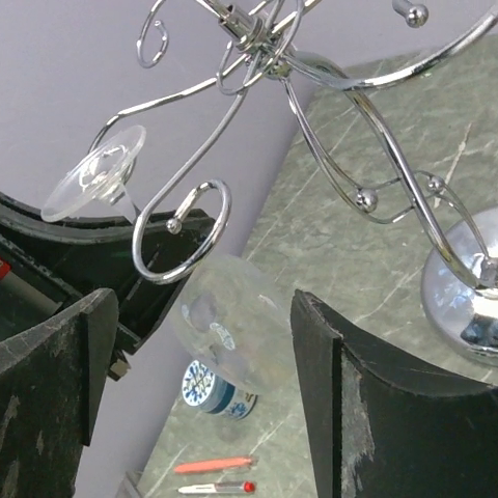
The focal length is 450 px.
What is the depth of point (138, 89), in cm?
59.3
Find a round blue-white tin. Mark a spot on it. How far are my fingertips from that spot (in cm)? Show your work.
Where the fingertips would meet: pixel (203, 303), depth ≈ 14.9 cm
Round blue-white tin: pixel (211, 393), depth ≈ 51.4 cm
Forward = object depth - fingertip depth = 51.4 - 14.9 = 36.5 cm
Right of the fingertips ≈ -0.5 cm
Down from the fingertips ≈ 14.9 cm
Straight-line distance = √(forward² + right² + down²) = √(36.5² + (-0.5)² + 14.9²) = 39.4 cm
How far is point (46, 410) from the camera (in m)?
0.09
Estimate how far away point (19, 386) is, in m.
0.08
